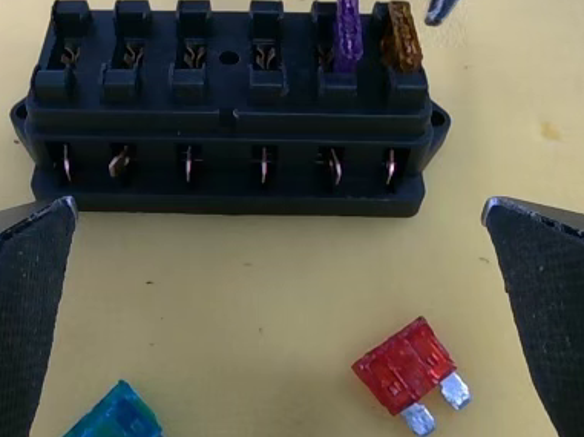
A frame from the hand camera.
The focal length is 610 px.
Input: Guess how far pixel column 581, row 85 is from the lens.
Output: 0.184 metres
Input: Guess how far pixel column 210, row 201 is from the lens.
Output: 0.149 metres
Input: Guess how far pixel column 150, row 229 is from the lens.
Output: 0.151 metres
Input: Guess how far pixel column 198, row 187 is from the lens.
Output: 0.148 metres
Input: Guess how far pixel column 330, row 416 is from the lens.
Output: 0.129 metres
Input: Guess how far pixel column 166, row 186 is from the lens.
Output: 0.148 metres
